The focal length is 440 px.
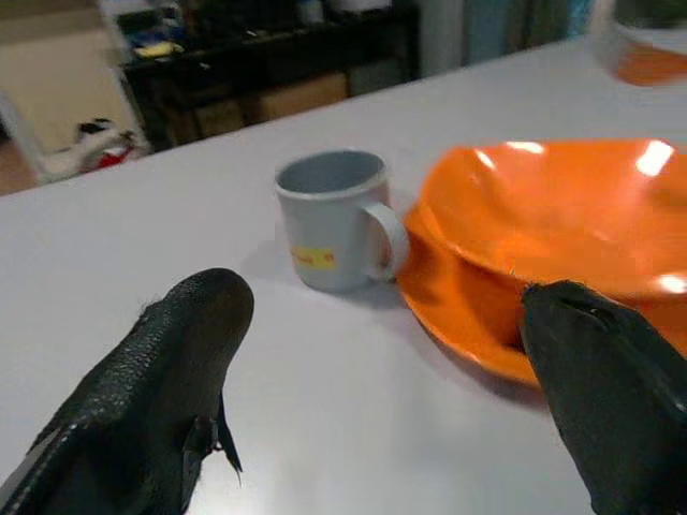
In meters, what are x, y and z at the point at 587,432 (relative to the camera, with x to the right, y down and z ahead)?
(0.042, 0.031, 0.077)

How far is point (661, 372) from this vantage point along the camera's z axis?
0.205 ft

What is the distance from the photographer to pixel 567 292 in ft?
0.281

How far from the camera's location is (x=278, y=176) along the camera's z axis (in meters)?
0.307

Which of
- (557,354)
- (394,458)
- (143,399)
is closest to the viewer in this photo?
(143,399)

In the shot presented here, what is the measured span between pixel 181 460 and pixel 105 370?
1.9 centimetres

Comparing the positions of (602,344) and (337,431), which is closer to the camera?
(602,344)

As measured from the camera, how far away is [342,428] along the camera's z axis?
21.8cm

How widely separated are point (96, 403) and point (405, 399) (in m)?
0.189

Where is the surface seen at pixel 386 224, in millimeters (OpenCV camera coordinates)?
(23, -19, 259)

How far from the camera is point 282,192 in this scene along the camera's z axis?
27.8 centimetres

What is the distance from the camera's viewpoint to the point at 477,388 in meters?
0.227

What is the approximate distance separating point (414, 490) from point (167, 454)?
6.04 inches

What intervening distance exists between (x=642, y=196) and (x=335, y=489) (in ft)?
0.877

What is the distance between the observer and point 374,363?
0.818 feet

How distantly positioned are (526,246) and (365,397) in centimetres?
16.5

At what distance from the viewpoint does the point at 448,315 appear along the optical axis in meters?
0.260

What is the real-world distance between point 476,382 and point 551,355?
0.497 feet

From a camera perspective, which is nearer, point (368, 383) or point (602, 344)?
point (602, 344)

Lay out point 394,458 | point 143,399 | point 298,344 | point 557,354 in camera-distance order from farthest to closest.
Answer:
point 298,344
point 394,458
point 557,354
point 143,399

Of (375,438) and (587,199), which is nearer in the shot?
(375,438)

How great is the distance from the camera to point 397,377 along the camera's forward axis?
240 mm

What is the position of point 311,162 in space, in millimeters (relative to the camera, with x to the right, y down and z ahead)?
(-26, -70, 324)
